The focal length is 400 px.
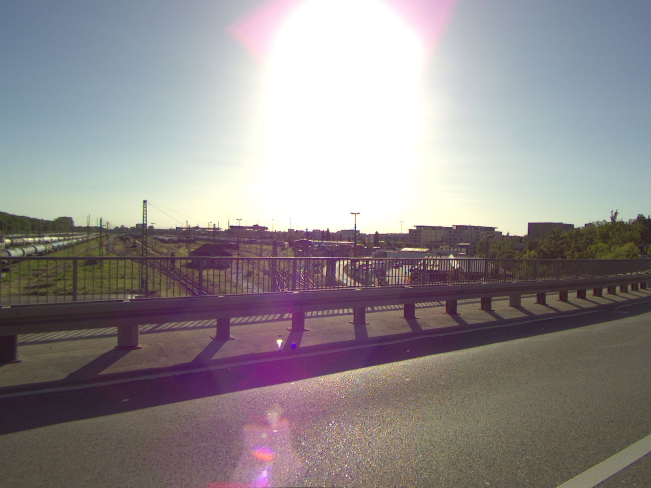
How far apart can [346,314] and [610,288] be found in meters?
11.9

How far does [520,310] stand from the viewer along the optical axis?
974 centimetres

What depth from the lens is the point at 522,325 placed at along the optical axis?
8.35 metres

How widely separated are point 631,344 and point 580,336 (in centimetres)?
73

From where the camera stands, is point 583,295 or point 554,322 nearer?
point 554,322

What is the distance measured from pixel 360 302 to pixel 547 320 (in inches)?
185

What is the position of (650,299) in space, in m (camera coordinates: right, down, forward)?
(10.59, 1.74, 13.61)

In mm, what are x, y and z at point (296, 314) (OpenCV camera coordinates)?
(-499, 1140, 6690)

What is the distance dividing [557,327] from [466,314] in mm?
1732

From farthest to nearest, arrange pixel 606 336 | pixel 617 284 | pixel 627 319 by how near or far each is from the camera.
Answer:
1. pixel 617 284
2. pixel 627 319
3. pixel 606 336

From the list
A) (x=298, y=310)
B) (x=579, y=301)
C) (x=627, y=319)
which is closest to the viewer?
(x=298, y=310)

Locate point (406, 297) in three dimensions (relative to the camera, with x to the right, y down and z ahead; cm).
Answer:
(156, 99, 784)

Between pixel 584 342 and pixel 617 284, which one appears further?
pixel 617 284

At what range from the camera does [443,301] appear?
9.07 metres

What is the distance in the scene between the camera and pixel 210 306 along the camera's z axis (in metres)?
5.67

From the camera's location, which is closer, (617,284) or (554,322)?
(554,322)

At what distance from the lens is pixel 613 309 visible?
11178 mm

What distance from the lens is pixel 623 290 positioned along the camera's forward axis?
1507 cm

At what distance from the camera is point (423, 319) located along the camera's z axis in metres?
7.98

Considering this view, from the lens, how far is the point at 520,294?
1227 cm

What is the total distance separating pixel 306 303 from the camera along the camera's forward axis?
656 centimetres

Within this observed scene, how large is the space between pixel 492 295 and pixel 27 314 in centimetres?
1101

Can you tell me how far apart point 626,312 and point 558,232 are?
262 ft
